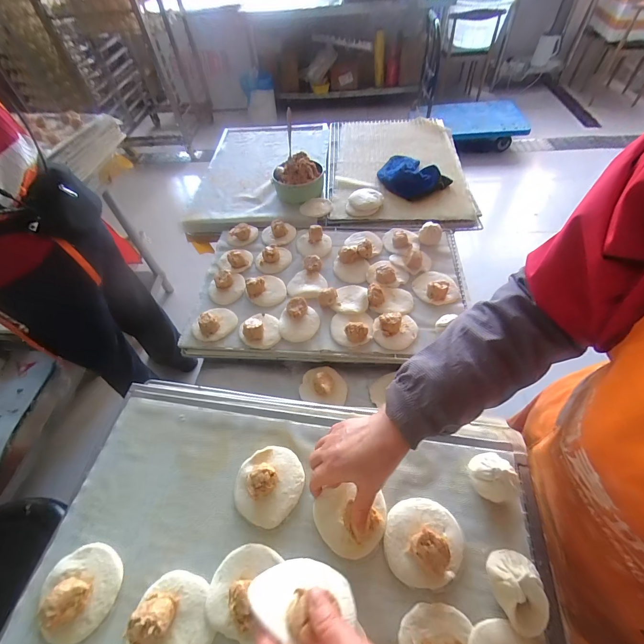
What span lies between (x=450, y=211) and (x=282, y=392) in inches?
25.27

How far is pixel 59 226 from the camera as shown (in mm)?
819

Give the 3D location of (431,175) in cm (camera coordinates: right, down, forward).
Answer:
(30.7, -41.1, 89.8)

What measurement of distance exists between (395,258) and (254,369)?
0.415 m

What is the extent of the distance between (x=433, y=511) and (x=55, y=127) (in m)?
1.865

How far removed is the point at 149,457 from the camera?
1.564ft

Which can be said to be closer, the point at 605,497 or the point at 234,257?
the point at 605,497

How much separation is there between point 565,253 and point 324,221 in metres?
0.660

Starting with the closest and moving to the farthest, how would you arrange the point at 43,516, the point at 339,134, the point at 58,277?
the point at 43,516 → the point at 58,277 → the point at 339,134

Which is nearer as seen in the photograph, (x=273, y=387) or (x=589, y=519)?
(x=589, y=519)

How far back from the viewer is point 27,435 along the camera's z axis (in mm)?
1351

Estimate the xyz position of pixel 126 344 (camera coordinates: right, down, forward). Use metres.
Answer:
(-0.675, 0.079, 1.103)

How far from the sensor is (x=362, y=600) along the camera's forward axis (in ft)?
1.207

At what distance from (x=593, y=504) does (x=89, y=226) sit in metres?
1.180

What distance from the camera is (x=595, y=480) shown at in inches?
10.51

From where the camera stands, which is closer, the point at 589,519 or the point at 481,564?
the point at 589,519

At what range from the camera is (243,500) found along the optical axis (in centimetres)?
43.2

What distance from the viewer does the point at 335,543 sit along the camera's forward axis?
397mm

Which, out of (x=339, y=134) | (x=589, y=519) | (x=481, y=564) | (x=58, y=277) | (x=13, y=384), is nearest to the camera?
(x=589, y=519)

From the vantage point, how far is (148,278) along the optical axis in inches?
69.12

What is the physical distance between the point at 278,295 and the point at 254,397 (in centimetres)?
26.8

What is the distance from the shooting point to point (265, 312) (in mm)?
700

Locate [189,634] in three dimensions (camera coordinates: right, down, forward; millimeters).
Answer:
(-146, 344, 352)
